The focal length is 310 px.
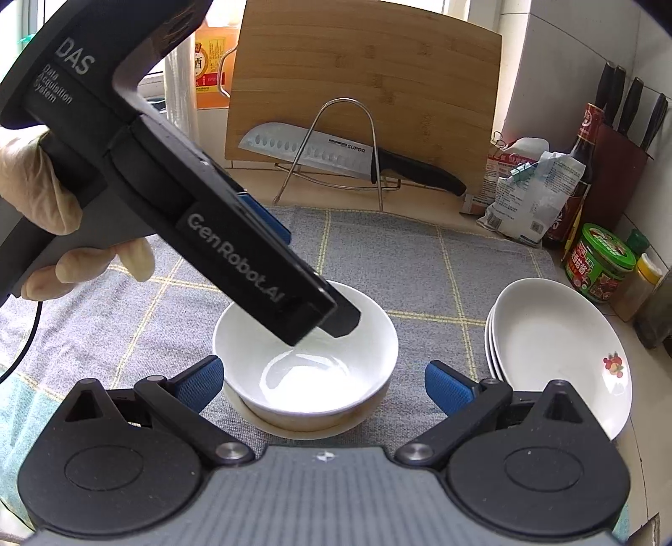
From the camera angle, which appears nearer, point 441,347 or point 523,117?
point 441,347

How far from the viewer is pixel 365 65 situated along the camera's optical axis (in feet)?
1.051

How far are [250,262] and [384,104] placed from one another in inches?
14.14

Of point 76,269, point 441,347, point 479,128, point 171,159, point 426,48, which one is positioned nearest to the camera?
point 171,159

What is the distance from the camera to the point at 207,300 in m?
0.281

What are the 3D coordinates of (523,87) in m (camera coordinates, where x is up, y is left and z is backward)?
(0.315, -0.312, -0.341)

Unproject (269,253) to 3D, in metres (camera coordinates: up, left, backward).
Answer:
(0.009, 0.014, -0.080)

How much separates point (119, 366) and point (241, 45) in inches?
15.92

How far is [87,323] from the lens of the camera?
24.2cm

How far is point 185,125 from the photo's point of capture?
374mm

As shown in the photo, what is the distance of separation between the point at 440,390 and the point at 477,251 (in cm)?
31.7

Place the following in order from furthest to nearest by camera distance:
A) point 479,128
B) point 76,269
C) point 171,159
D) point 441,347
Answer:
point 479,128, point 441,347, point 76,269, point 171,159

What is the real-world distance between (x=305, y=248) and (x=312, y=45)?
10.56 inches

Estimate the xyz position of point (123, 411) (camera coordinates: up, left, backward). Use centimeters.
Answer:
(-3.7, 6.0, -7.3)

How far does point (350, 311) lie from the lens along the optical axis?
5.85 inches

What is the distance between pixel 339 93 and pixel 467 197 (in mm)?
238

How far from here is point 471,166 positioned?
1.208 ft

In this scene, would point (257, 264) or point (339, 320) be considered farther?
point (339, 320)

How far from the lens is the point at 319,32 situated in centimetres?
30.2

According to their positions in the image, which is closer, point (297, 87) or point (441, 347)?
point (441, 347)

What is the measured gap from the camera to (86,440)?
0.151 ft

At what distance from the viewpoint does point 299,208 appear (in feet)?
1.311

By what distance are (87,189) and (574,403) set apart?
17.7cm
